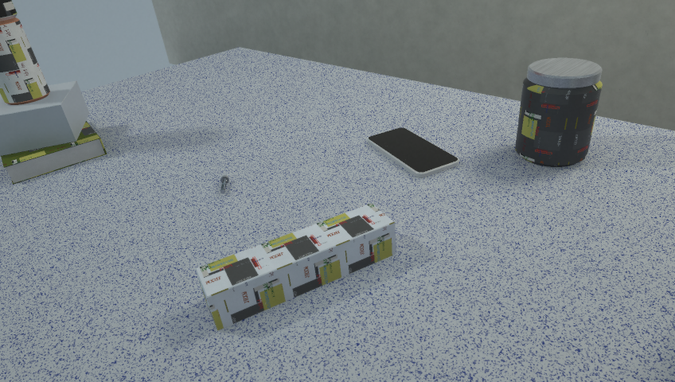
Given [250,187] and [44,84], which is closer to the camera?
[250,187]

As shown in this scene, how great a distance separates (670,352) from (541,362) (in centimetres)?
9.4

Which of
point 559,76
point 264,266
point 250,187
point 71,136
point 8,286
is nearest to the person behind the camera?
point 264,266

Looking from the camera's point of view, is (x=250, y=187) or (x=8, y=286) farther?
(x=250, y=187)

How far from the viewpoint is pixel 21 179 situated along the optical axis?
26.98 inches

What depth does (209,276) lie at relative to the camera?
0.39m

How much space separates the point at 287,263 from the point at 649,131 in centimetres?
56.1

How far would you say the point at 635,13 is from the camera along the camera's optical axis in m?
2.02

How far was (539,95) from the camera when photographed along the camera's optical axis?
0.54m

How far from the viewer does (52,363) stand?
1.240 feet

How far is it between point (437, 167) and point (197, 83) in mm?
687

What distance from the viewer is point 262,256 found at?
0.41 m

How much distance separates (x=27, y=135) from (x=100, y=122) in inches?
7.41

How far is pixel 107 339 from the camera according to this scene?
1.296 feet

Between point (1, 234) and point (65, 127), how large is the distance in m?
0.21

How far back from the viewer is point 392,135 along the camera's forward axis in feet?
2.25

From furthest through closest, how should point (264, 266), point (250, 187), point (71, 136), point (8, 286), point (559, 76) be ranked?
1. point (71, 136)
2. point (250, 187)
3. point (559, 76)
4. point (8, 286)
5. point (264, 266)

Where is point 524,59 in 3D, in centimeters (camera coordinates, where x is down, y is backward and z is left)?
(-70.9, -242.5, -100.9)

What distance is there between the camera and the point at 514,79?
2.51m

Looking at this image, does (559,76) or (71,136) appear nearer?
(559,76)

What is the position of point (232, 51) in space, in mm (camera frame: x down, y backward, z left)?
(-405, -1307, 306)

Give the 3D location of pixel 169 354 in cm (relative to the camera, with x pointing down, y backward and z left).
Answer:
(13.6, -37.4, 13.9)

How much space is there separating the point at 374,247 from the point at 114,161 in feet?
1.61
